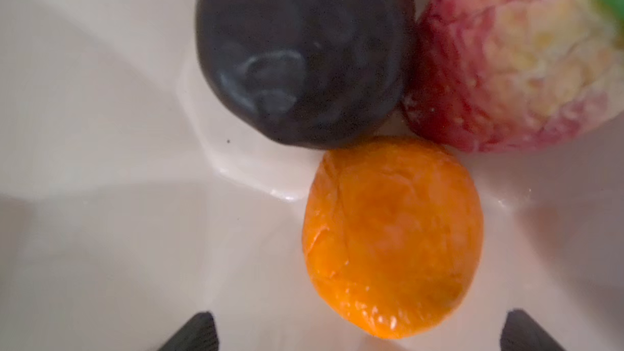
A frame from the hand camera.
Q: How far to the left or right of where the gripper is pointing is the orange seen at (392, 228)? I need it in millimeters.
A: right 13 mm
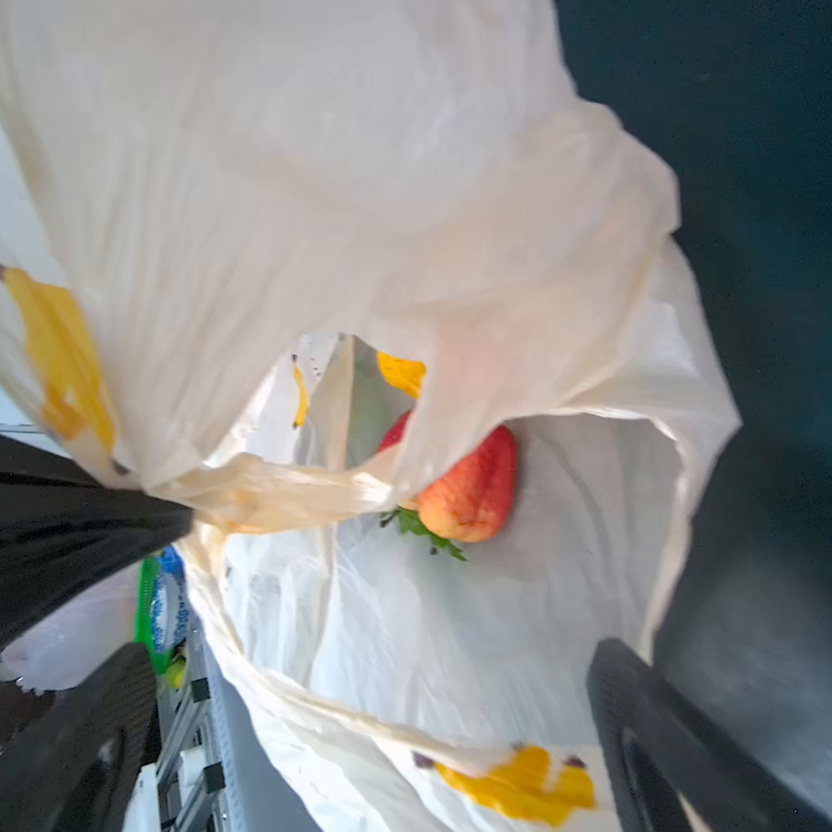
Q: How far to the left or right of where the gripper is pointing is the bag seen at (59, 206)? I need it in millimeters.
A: left 66 mm
